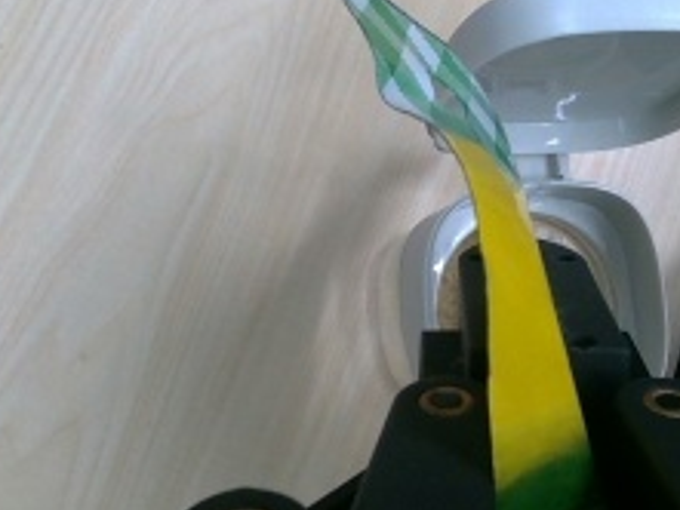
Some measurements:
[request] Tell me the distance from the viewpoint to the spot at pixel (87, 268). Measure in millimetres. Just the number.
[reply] 282
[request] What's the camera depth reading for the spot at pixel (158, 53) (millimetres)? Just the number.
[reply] 292
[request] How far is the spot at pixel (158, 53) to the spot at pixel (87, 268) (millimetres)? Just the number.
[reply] 92
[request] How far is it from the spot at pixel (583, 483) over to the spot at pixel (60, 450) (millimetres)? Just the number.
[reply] 249
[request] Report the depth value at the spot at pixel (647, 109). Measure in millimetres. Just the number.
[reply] 174
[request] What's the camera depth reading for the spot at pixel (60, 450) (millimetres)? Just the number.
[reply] 275
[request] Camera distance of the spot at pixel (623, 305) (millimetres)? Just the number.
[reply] 206
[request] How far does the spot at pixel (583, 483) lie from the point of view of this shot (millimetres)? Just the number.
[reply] 69
